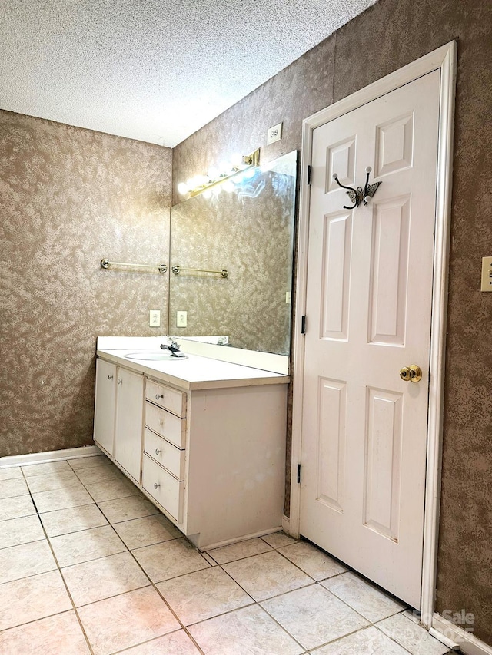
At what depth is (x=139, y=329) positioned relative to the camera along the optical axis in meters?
3.51

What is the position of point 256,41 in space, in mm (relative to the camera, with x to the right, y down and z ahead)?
(47, -1301, 2158)

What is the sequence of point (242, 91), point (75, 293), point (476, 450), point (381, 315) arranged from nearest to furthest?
point (476, 450)
point (381, 315)
point (242, 91)
point (75, 293)

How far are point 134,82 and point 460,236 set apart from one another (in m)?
1.97

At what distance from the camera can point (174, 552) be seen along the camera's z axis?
2.08 metres

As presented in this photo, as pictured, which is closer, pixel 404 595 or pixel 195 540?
pixel 404 595

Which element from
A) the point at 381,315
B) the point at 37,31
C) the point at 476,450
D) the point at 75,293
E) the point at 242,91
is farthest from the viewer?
the point at 75,293

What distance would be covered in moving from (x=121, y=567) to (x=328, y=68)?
2.31 metres

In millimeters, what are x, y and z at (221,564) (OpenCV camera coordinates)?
(-106, 1000, 2004)

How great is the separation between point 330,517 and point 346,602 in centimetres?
36

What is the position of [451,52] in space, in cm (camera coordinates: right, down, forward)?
(67, -89, 154)

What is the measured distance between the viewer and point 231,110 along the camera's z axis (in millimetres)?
2846

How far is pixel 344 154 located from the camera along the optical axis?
2004 millimetres

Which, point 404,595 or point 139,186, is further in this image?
point 139,186

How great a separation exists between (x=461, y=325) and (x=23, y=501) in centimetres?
238

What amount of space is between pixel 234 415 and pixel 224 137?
5.71 ft

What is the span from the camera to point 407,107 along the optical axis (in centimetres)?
172

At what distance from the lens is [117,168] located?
340cm

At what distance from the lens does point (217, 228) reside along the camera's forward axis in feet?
9.75

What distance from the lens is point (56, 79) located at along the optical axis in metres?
2.59

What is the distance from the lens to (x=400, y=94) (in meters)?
1.75

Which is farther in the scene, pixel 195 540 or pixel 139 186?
pixel 139 186

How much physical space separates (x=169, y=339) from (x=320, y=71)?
2.10 metres
